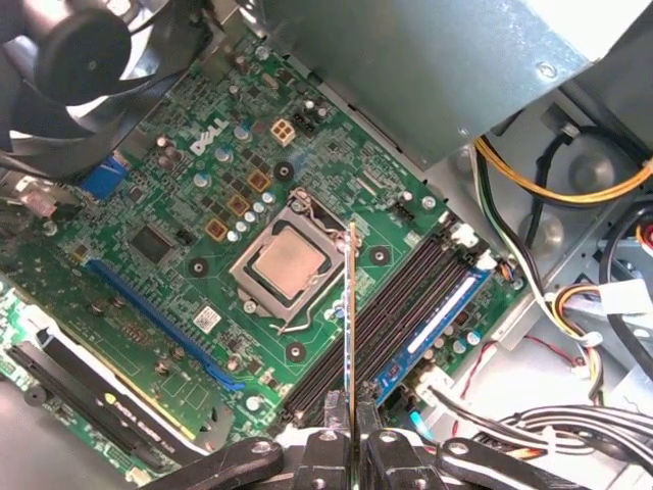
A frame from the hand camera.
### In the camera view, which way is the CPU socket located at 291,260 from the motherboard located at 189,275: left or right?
Right.

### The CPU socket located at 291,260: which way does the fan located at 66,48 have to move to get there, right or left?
Right.

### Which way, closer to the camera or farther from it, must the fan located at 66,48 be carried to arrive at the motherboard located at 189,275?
Farther.

